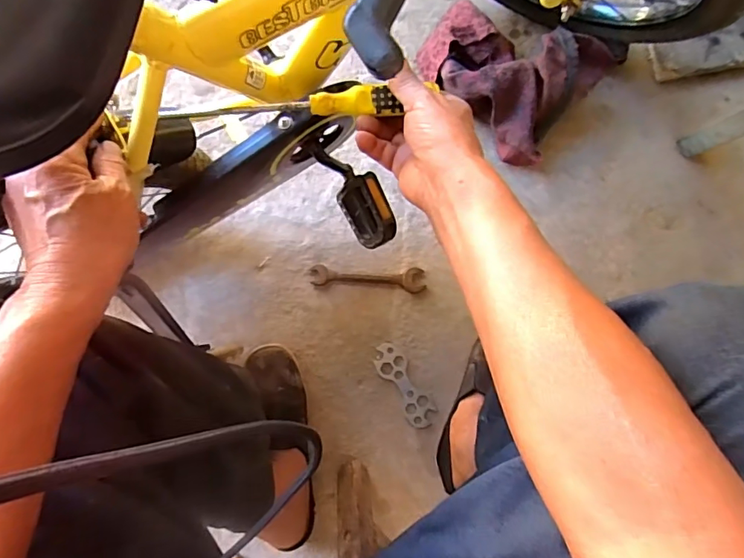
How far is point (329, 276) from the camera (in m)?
0.676
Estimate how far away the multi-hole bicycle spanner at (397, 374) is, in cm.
67.2
